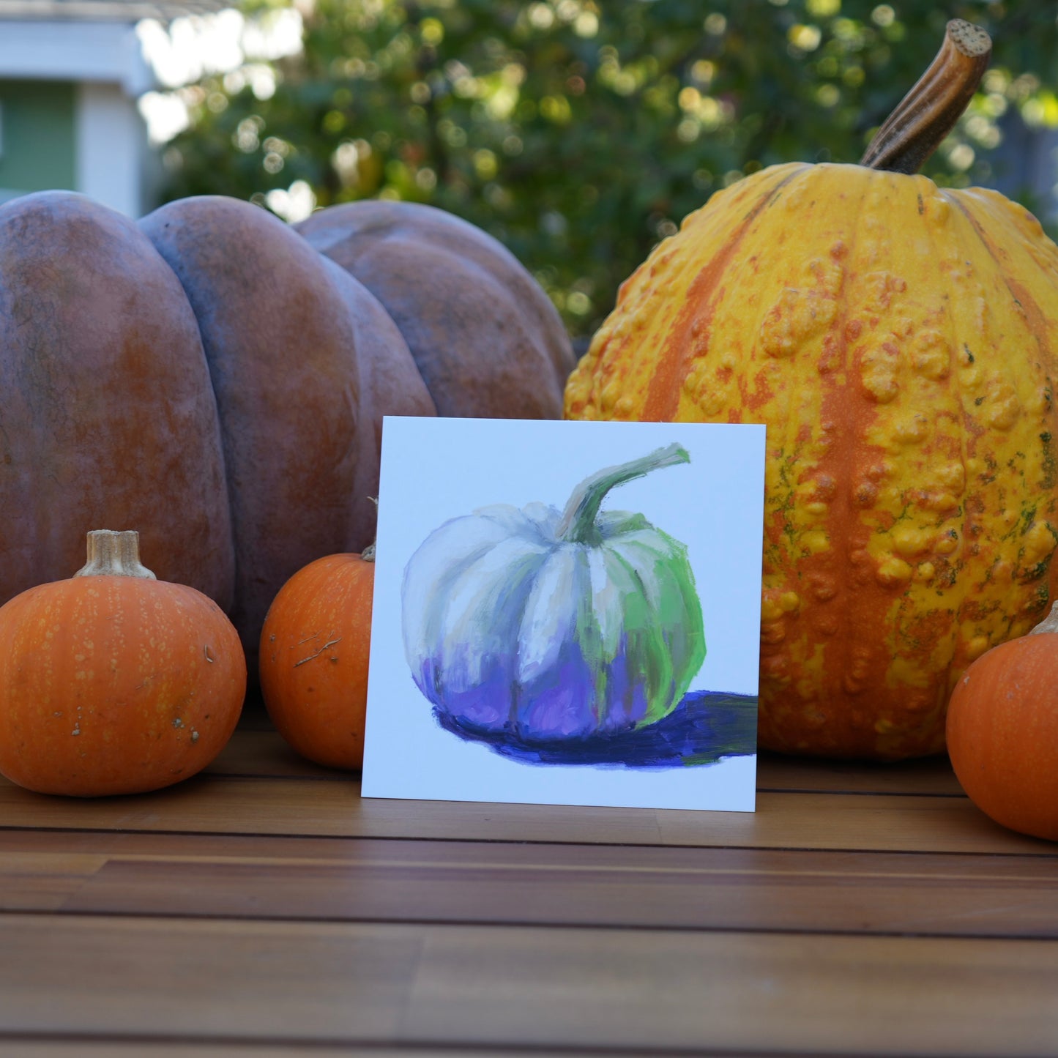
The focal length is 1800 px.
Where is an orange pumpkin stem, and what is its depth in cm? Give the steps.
Pixel: (932, 102)
Opposite edges: (884, 168), (983, 30)
Apparent size = √((983 - 884)² + (168 - 30)²) = 170 px
Actual size ≈ 7.3 cm
Distance from the camera = focal length × actual size / apparent size = 1800 × 7.3 / 170 = 77.3 cm
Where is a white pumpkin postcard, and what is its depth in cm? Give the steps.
Pixel: (568, 613)
Opposite edges: (368, 703), (762, 525)
Apparent size = √((762 - 368)² + (703 - 525)²) = 432 px
Actual size ≈ 16.9 cm
Distance from the camera = focal length × actual size / apparent size = 1800 × 16.9 / 432 = 70.4 cm
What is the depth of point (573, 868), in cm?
61.8
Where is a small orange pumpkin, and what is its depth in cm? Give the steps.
Pixel: (321, 659)
Opposite edges: (314, 761), (327, 556)
Apparent size = √((327 - 314)² + (761 - 556)²) = 205 px
Actual size ≈ 8.2 cm
Distance from the camera = focal length × actual size / apparent size = 1800 × 8.2 / 205 = 72.0 cm
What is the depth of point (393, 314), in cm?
90.1
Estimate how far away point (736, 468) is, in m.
0.713
